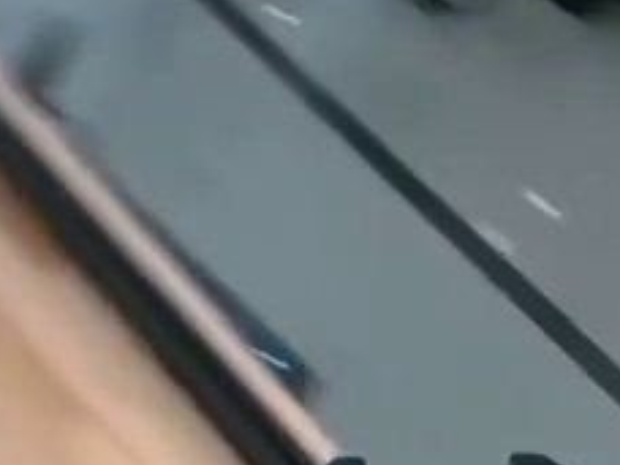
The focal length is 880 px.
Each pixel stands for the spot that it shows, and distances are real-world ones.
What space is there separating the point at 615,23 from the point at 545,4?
205 mm

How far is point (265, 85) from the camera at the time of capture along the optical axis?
1869mm

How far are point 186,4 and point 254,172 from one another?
0.498 m

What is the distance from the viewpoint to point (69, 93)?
171.2 centimetres

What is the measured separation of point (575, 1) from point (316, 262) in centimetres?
118.5

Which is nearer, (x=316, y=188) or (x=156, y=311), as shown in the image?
(x=156, y=311)

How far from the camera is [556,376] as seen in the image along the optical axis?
1539mm

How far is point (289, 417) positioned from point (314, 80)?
62.08 inches

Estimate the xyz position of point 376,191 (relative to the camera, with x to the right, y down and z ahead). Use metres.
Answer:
(0.133, -0.075, 1.740)

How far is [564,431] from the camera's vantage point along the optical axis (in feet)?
4.809

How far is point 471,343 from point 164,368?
119.7 cm

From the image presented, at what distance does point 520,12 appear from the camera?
7.512 feet

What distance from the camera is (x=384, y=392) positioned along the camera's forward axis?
4.697ft

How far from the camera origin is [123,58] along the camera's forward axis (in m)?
1.817

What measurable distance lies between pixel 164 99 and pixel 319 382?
2.207ft

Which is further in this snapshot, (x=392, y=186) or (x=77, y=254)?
(x=392, y=186)

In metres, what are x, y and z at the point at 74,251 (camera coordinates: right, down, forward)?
(-0.111, 0.010, 0.430)

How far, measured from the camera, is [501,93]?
2049 mm

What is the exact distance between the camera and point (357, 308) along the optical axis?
1536mm

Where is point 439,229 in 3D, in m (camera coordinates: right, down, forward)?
(0.253, -0.002, 1.714)
